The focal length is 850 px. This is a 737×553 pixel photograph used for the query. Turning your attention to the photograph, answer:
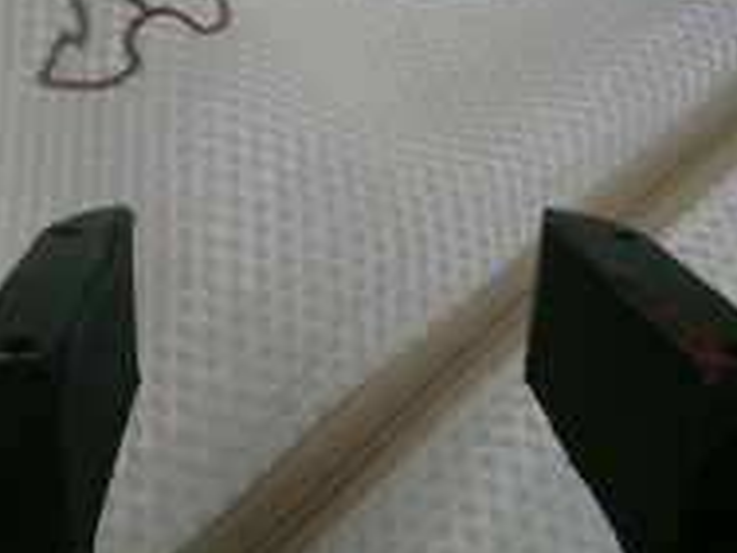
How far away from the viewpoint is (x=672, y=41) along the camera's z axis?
225mm

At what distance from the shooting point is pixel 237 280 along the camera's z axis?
0.161 metres

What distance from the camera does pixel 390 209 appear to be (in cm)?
18.0

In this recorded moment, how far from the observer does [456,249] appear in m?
0.179

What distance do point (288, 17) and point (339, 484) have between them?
119 mm

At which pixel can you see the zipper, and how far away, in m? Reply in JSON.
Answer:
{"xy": [444, 362], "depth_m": 0.165}

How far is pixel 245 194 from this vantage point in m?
0.171

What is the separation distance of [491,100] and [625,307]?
130 millimetres

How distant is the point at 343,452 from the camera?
153 mm

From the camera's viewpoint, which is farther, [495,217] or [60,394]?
[495,217]

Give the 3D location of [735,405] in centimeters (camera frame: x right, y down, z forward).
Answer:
(3.0, 1.1, 7.6)

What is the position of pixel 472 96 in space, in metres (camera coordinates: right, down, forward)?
(0.024, -0.044, 0.208)

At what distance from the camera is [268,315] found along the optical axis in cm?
16.0

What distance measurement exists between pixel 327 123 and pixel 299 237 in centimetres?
3.3

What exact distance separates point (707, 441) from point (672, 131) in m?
0.147

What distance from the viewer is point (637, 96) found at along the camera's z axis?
0.214 m

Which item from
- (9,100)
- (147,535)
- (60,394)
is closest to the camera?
(60,394)

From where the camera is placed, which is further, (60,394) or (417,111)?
(417,111)
